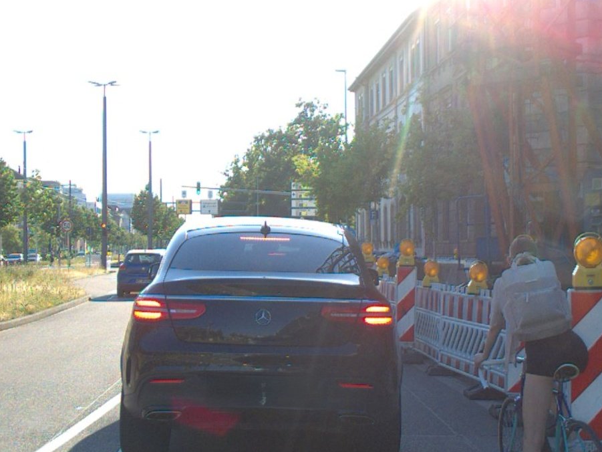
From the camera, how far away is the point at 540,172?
16.1 metres

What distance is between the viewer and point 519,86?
16.2 metres

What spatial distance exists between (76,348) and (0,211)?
35600 millimetres

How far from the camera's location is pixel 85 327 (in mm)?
20415

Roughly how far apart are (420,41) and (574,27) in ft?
117

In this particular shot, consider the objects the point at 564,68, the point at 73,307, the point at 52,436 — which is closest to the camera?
the point at 52,436

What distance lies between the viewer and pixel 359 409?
6971 mm

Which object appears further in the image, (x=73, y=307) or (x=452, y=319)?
(x=73, y=307)

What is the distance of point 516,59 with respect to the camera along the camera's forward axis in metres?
15.1

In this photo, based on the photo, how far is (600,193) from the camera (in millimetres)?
15018

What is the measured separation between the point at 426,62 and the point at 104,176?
2981cm

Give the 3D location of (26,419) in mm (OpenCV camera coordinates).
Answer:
(-2420, 1620, 9446)

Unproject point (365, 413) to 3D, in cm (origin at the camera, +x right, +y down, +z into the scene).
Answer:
(42, 117, 703)

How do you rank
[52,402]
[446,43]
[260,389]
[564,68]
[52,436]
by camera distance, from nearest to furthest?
[260,389], [52,436], [52,402], [564,68], [446,43]

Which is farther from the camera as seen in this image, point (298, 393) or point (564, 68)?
point (564, 68)

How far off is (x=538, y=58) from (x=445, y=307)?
369 cm

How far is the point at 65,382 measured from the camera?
12.0m

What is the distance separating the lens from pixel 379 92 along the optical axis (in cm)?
6565

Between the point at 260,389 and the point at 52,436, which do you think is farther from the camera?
the point at 52,436

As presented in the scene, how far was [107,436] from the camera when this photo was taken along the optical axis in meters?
8.81

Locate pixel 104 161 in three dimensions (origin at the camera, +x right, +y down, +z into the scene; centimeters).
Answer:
(-1338, -416, 7334)

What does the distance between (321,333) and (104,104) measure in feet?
224

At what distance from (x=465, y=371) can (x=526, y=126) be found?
179 inches
